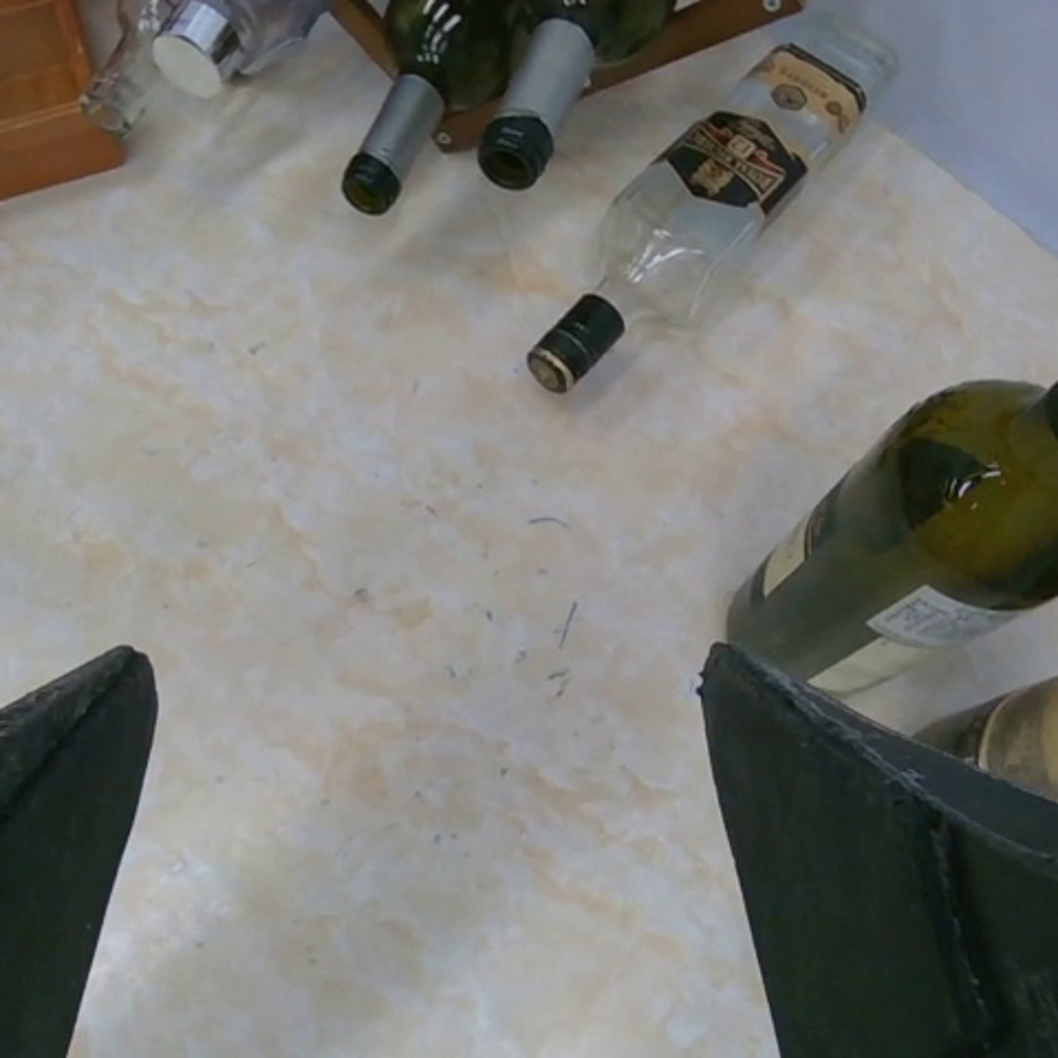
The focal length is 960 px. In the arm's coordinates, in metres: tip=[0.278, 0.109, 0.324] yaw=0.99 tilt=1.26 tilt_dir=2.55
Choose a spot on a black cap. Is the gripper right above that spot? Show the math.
Black cap: pixel (587, 331)
Where the gripper would land: (414, 841)
Offset right in the picture ≈ 0.083 m
Offset up in the picture ≈ 0.240 m
Picture right, in the arm's axes = (cos(yaw), sin(yaw)) = (cos(0.99), sin(0.99)) = (0.549, 0.836)
Picture up, in the arm's axes = (-sin(yaw), cos(yaw)) = (-0.836, 0.549)
Move = offset right × picture right + offset up × picture up = 0.083 × (0.549, 0.836) + 0.240 × (-0.836, 0.549) = (-0.155, 0.201) m
Goal = tip + move = (0.278, 0.109) + (-0.155, 0.201) = (0.123, 0.310) m
Length of the move = √((-0.155)² + 0.201²) = 0.254 m
Lined up (within 0.02 m)? 0.254 ≥ 0.02, so no
